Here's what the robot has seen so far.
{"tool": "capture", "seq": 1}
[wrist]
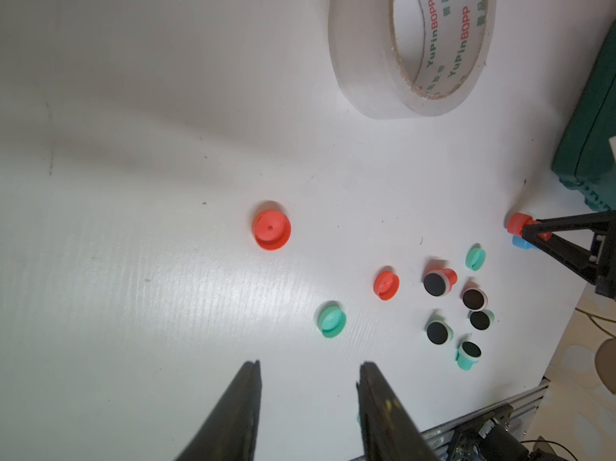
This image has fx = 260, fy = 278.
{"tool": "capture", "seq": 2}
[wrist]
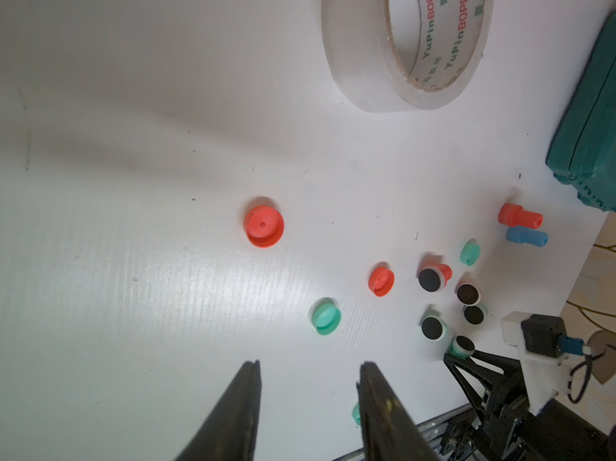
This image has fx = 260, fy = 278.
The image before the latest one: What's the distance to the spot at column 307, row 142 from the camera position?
18 cm
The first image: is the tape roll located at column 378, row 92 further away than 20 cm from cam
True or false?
false
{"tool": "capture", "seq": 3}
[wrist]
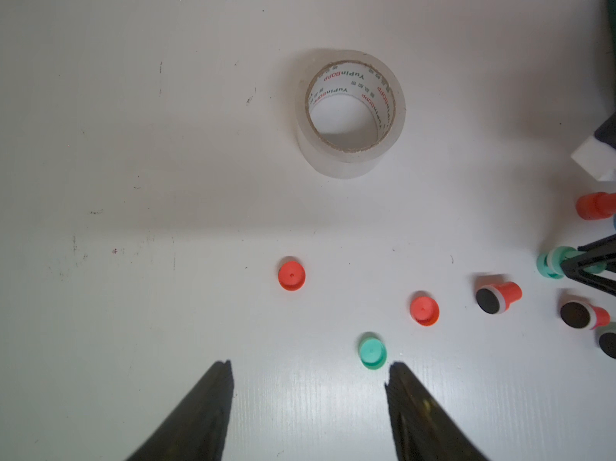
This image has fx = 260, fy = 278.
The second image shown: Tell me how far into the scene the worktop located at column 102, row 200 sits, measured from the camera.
13 cm
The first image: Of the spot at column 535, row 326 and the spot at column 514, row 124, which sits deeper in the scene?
the spot at column 535, row 326
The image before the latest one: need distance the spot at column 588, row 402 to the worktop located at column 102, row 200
95 cm
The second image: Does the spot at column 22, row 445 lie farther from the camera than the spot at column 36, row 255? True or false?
true
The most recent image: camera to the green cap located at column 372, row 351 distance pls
25 cm
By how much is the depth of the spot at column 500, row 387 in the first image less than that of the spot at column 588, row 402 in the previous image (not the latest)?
9 cm
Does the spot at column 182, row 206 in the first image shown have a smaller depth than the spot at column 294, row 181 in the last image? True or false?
true
